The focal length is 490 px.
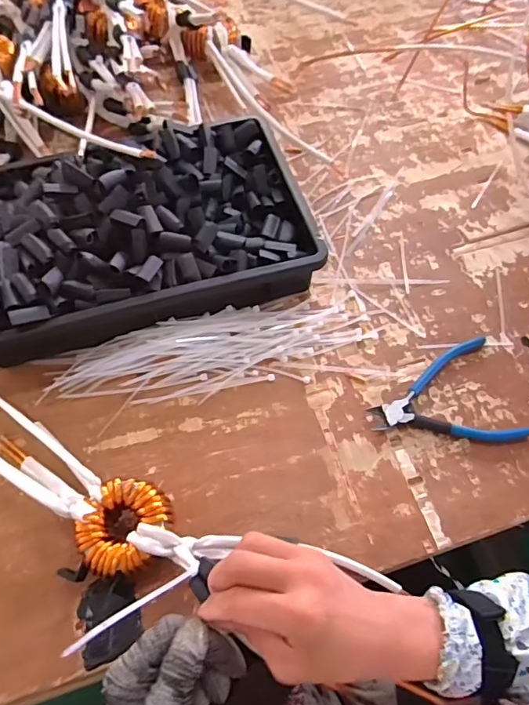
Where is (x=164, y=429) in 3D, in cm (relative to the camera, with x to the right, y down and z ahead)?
(-9.7, 7.6, 46.9)

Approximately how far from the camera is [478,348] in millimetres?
505

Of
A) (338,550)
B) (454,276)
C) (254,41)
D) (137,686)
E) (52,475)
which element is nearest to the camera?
(137,686)

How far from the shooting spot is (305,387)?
19.14 inches

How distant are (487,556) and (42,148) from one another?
1037 mm

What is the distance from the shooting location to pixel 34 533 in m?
0.413

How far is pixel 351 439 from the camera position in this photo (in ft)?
1.496

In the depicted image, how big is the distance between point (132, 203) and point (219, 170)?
12.2 cm

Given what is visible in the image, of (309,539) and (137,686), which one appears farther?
(309,539)

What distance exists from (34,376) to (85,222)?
0.165 meters

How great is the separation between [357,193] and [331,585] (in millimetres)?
493

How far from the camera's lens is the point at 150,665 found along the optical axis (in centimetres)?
28.5

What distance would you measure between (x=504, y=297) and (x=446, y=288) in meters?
0.064

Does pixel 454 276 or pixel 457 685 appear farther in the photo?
pixel 454 276

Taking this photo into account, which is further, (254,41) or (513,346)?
(254,41)

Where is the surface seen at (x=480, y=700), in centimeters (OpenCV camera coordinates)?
(15.0, 24.1, 31.2)

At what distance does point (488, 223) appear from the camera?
59.5 cm

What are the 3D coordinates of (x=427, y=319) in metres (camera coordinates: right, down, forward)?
(0.176, -0.034, 0.526)

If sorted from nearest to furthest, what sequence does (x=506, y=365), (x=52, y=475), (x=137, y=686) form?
(x=137, y=686) < (x=52, y=475) < (x=506, y=365)

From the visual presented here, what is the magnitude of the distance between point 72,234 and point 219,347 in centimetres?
17.8

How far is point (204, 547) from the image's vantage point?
38.8cm

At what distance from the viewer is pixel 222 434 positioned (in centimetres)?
46.3

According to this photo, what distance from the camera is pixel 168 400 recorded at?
48.3 centimetres
